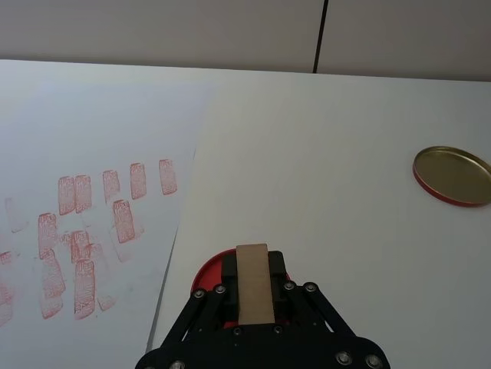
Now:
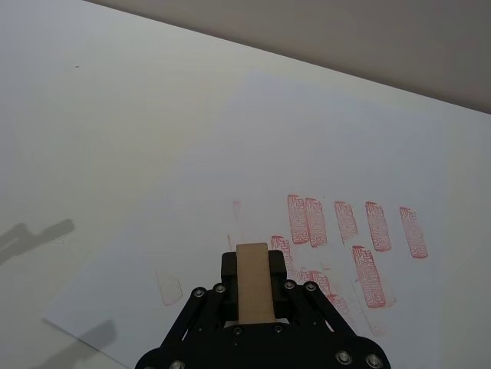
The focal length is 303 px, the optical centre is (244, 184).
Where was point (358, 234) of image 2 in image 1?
[120, 191]
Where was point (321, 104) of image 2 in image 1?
[101, 97]
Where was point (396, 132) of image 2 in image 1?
[164, 104]
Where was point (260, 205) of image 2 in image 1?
[32, 194]
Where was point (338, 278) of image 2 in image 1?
[97, 230]
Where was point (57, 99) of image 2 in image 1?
out of view
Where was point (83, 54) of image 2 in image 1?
out of view
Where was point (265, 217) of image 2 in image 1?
[36, 202]
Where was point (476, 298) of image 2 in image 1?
[210, 209]
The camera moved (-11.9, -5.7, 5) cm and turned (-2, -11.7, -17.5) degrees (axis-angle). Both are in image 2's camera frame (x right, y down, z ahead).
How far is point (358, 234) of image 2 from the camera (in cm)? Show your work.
In image 1: (120, 191)
Lens distortion: small
Without the rotation = (120, 191) rotated by (2, 11.7, 17.5) degrees = (191, 154)
Disparity in x = 191 − 358 = -167 px
Pixels from centre = 191 − 244 = -53 px
Depth = (focal length × move right − pixels from centre × move ahead) ÷ disparity = (303 × (-11.9) − (-53) × 5) ÷ (-167) = (-3605.7 − (-265)) ÷ (-167) = -3340.7 ÷ (-167) = 20.0 cm
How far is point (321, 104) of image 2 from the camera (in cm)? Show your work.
In image 1: (101, 97)
Lens distortion: small
Without the rotation = (101, 97) rotated by (2, 11.7, 17.5) degrees = (201, 63)
Disparity in x = 201 − 321 = -120 px
Pixels from centre = 201 − 244 = -43 px
Depth = (focal length × move right − pixels from centre × move ahead) ÷ disparity = (303 × (-11.9) − (-43) × 5) ÷ (-120) = (-3605.7 − (-215)) ÷ (-120) = -3390.7 ÷ (-120) = 28.3 cm
